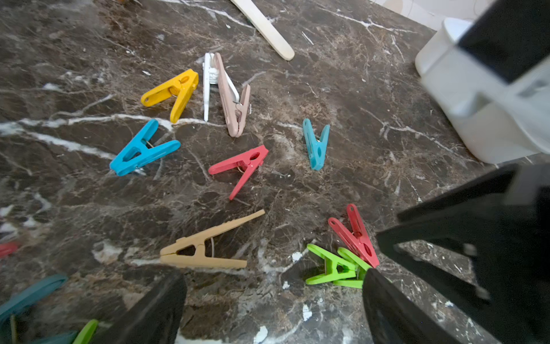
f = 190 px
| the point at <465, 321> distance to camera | 7.8 inches |
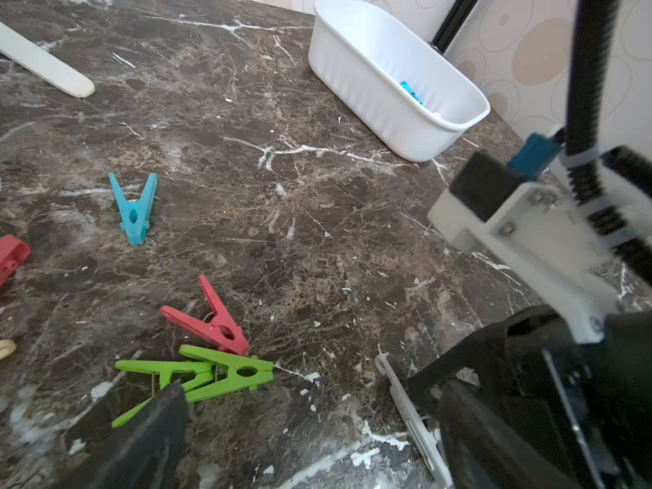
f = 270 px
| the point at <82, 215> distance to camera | 7.0 inches |
